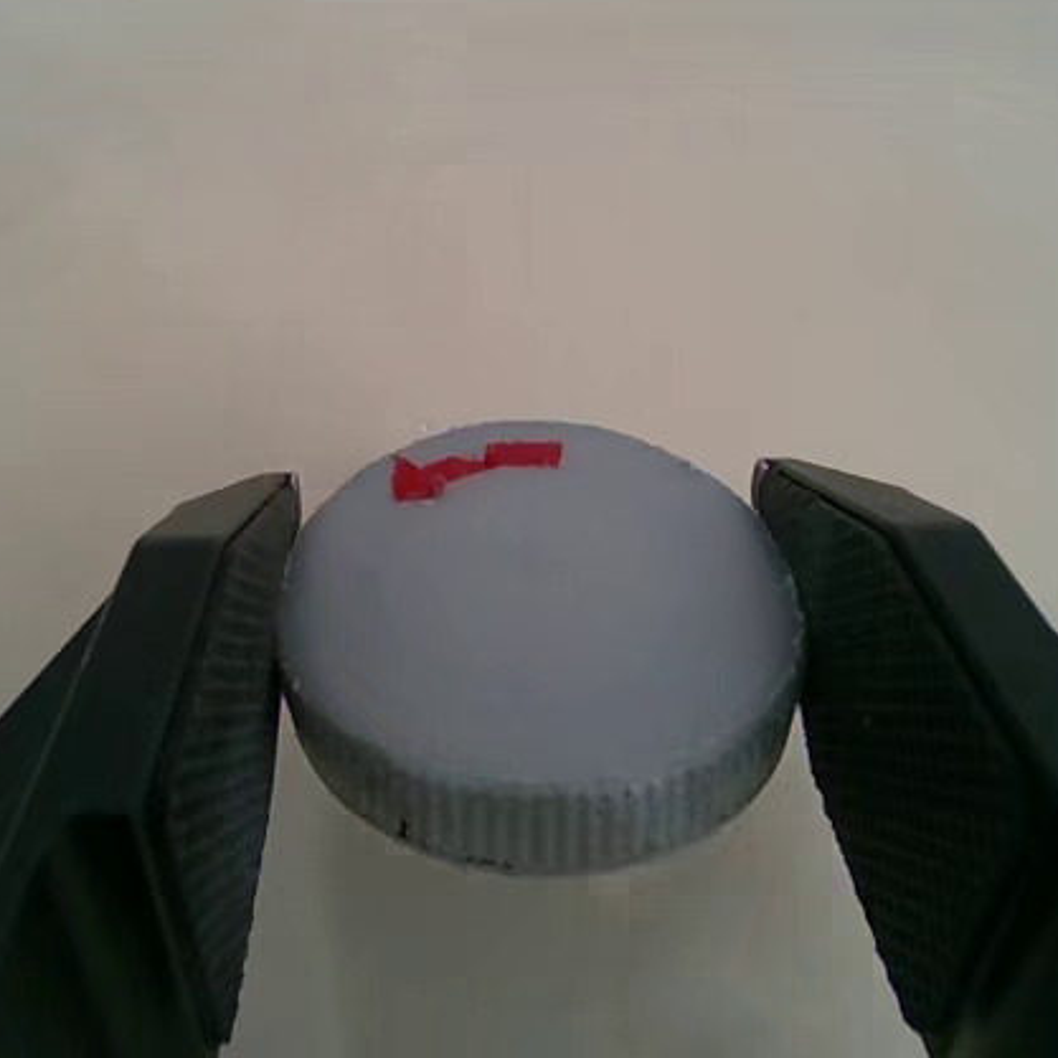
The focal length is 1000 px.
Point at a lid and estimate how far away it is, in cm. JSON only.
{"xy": [536, 633], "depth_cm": 8.0}
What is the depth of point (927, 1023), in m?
0.066
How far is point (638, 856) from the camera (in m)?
0.072
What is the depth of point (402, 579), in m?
0.086
